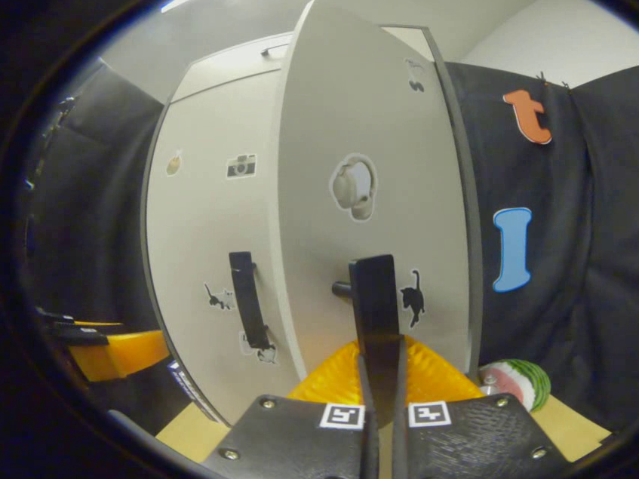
In this image, is the spot at pixel (225, 152) over 100 mm away from the camera? Yes.
Say how far the watermelon-patterned ball located at (516, 384) is from the spot at pixel (562, 257). 552 mm.
Tell me which of the spot at pixel (195, 339) and the spot at pixel (533, 274) is more distant from the lens. The spot at pixel (533, 274).
